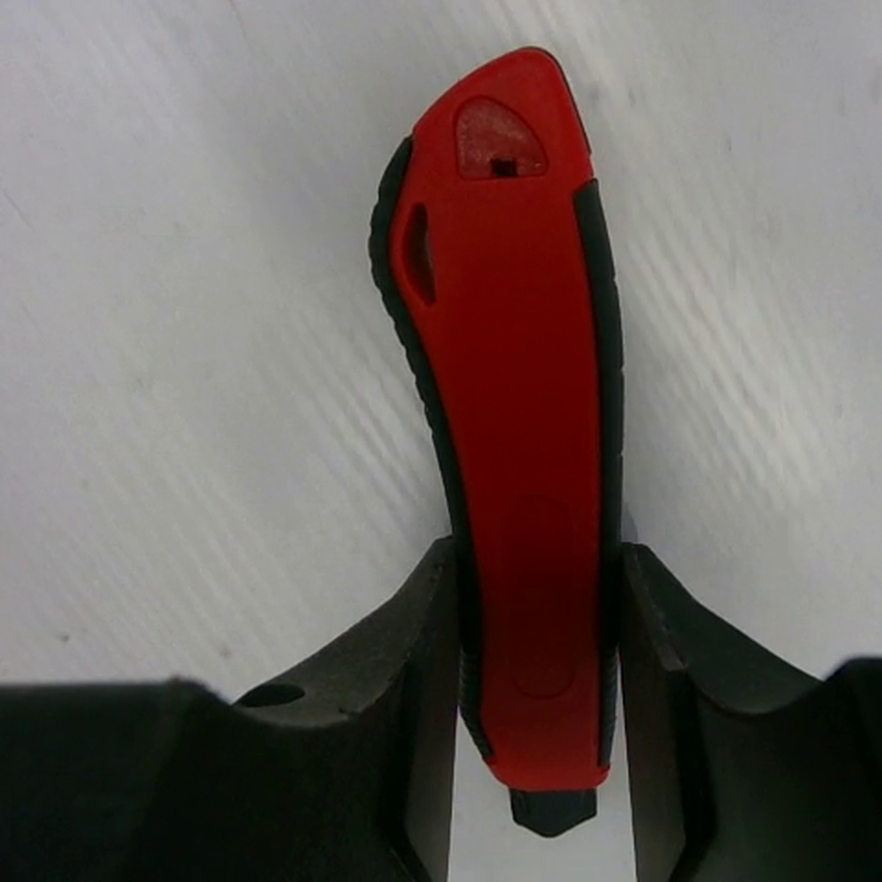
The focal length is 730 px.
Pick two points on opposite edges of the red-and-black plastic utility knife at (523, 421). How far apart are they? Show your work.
Real size: about 13.3 cm
Endpoints: (456, 85), (597, 784)
Size in the image = sqrt((597 - 456)^2 + (784 - 85)^2) = 713 px
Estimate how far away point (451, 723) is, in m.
0.121
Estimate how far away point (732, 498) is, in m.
0.149
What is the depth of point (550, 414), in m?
0.122
